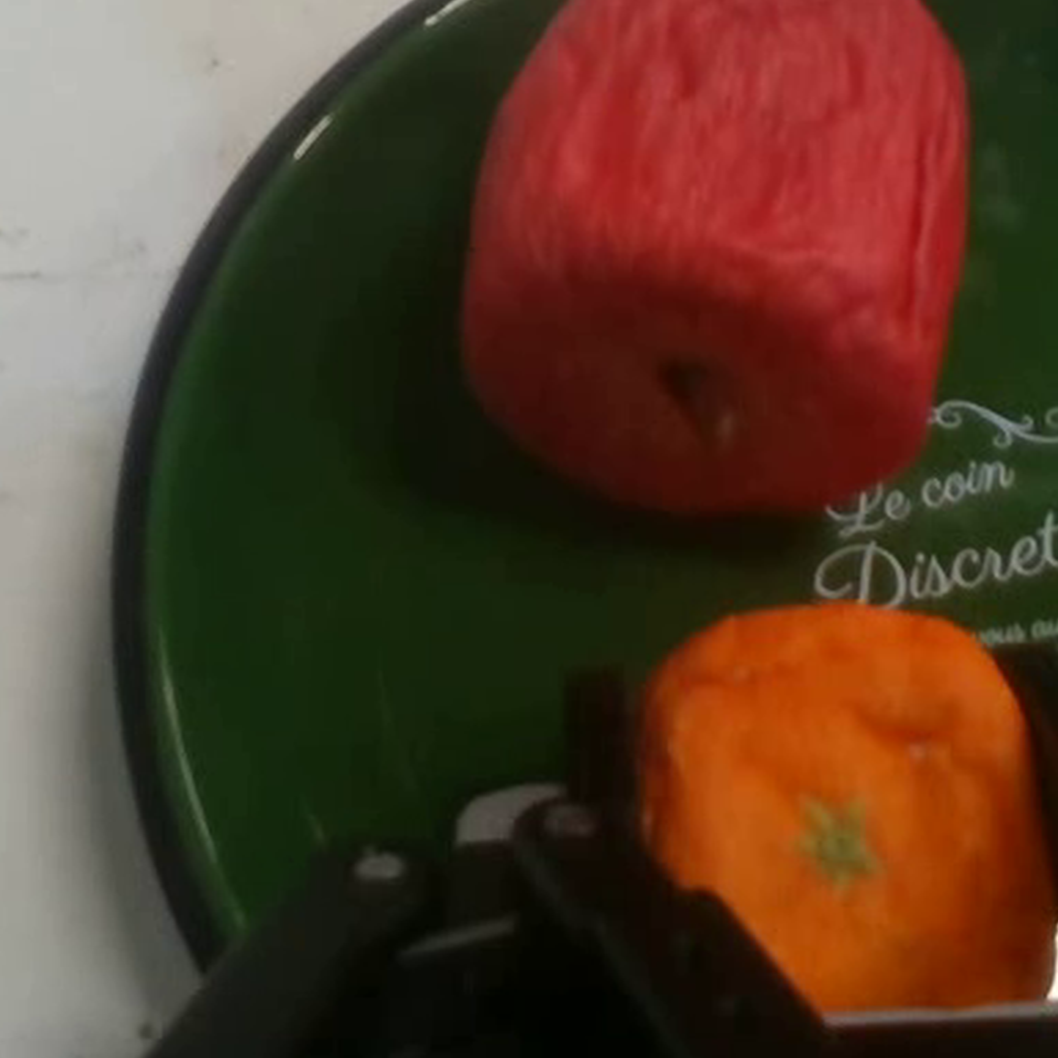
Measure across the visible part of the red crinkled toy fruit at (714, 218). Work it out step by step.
Actual size ≈ 6.2 cm
Edges: (481, 172), (960, 268)
Size in the image = √((960 - 481)² + (268 - 172)²) = 489 px
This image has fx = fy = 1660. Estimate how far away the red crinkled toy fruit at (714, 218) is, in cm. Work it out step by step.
Depth = focal length · actual size / size in the image = 1660 · 6.2 / 489 = 21.0 cm
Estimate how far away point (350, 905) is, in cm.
12.7
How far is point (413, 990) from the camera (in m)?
0.127
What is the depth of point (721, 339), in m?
0.205
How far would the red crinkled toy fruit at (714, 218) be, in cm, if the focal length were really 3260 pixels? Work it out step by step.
Depth = focal length · actual size / size in the image = 3260 · 6.2 / 489 = 41.3 cm
